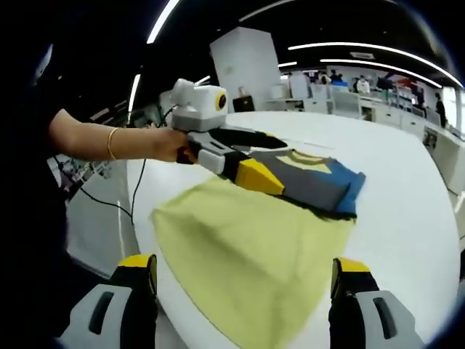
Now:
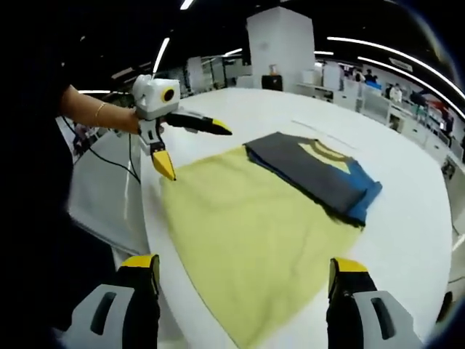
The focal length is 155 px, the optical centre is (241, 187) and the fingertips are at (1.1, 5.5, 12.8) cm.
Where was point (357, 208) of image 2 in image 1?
[345, 202]
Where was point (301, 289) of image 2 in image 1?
[304, 292]
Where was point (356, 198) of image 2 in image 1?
[341, 194]
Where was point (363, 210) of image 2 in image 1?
[351, 202]
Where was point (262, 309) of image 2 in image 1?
[270, 319]
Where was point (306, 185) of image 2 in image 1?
[290, 194]
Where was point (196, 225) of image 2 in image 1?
[191, 250]
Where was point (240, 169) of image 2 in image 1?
[224, 192]
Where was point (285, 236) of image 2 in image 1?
[279, 245]
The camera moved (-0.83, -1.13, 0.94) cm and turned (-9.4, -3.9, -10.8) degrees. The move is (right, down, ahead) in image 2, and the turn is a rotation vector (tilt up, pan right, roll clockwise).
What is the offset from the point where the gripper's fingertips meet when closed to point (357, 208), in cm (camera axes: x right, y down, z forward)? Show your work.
Same point in image 1: (345, 202)
Lens distortion: too large to triangulate
Depth by eye ≈ 20.4 cm
Right of the camera ≈ 19.5 cm
Down from the camera ≈ 3.5 cm
From the fingertips = (right, down, depth) - fingertips = (19.5, 3.5, 20.4) - (1.1, 5.5, 12.8) = (18.4, -2.0, 7.6) cm
Would closing now pinch that exact spot? no
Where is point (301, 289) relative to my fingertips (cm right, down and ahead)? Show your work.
Same point in image 1: (304, 292)
Lens distortion: too large to triangulate
Depth by eye ≈ 14.8 cm
Right of the camera ≈ 7.3 cm
Down from the camera ≈ 12.3 cm
From the fingertips = (right, down, depth) - fingertips = (7.3, 12.3, 14.8) - (1.1, 5.5, 12.8) = (6.2, 6.8, 2.0) cm
Would closing now pinch that exact spot? no
